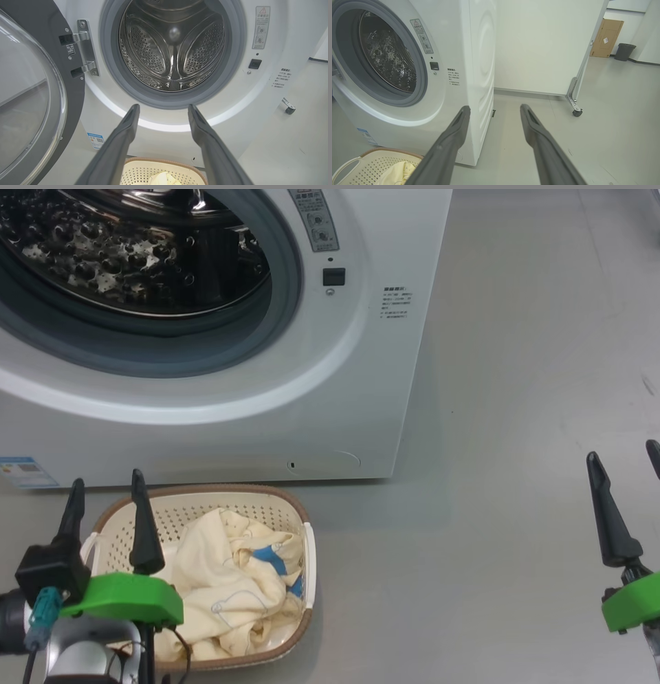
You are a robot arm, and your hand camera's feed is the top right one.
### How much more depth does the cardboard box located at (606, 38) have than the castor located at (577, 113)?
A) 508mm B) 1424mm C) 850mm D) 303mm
B)

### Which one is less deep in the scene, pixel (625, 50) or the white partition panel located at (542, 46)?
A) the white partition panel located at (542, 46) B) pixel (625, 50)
A)

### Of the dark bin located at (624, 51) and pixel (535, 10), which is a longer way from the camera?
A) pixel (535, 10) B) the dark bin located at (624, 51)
B)

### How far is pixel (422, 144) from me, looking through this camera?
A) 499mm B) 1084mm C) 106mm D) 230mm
A)

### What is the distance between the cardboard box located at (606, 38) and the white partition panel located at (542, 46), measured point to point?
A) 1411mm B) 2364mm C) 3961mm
B)

